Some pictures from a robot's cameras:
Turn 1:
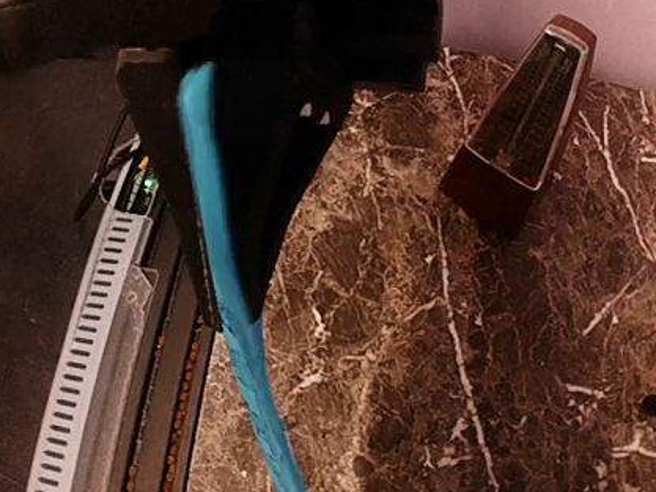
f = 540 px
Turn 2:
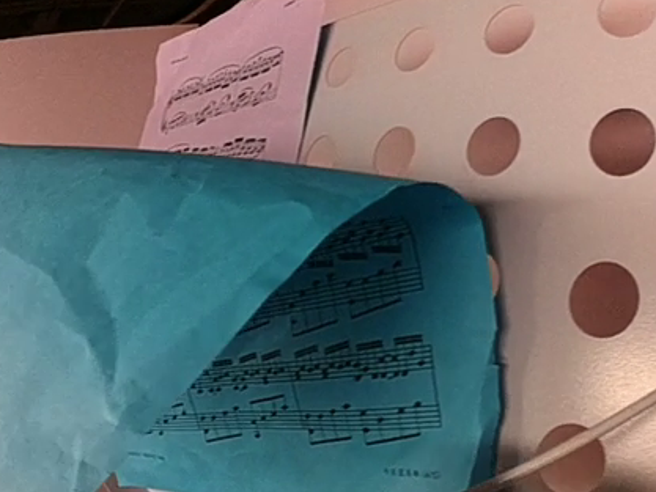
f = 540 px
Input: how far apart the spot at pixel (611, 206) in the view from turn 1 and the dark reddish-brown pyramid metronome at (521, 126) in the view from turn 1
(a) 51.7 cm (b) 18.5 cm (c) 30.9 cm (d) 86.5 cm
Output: b
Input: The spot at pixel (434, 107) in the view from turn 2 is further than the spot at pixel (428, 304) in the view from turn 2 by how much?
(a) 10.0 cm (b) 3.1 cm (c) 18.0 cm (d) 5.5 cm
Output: b
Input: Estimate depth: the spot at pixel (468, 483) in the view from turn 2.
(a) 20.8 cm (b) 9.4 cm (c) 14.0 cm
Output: c
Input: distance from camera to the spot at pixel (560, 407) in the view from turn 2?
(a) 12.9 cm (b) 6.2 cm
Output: a
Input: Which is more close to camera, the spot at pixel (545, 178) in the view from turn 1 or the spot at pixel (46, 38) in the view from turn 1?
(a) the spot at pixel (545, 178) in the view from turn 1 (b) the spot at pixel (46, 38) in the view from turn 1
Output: b
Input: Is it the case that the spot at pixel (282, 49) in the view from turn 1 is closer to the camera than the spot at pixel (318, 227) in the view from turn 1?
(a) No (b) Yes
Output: b
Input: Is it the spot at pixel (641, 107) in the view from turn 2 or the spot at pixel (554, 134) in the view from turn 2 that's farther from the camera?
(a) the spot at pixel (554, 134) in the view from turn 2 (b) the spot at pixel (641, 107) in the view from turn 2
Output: a
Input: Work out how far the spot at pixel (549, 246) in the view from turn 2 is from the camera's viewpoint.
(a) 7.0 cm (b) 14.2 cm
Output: b
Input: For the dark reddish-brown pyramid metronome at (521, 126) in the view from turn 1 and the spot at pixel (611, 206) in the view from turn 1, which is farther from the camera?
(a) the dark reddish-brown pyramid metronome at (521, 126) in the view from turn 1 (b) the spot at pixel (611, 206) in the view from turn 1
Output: b
